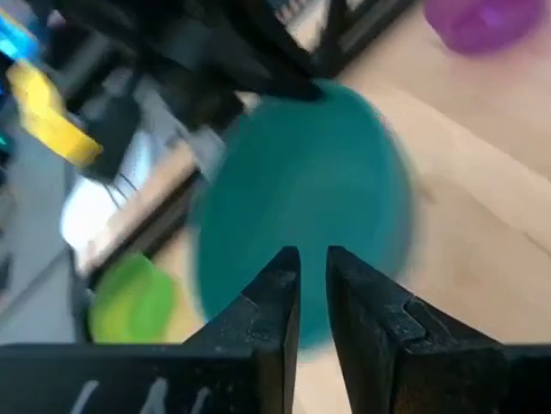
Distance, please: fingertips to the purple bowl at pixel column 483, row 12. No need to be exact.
Estimated at 444 millimeters.

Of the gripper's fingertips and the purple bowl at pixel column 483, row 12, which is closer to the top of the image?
The purple bowl at pixel column 483, row 12 is closer to the top edge than the gripper's fingertips.

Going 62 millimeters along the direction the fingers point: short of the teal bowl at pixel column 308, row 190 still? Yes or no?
Yes

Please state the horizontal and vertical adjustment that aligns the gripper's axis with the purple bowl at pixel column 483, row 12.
The gripper should go 211 millimeters to the right and 105 millimeters up.

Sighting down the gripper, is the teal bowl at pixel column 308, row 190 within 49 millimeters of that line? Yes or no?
Yes

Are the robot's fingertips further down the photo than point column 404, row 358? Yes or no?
No.

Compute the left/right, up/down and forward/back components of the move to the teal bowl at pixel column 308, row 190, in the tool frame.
In gripper coordinates, the offset from the fingertips to the teal bowl at pixel column 308, row 190 is 6 millimeters to the right, 21 millimeters down and 134 millimeters forward.

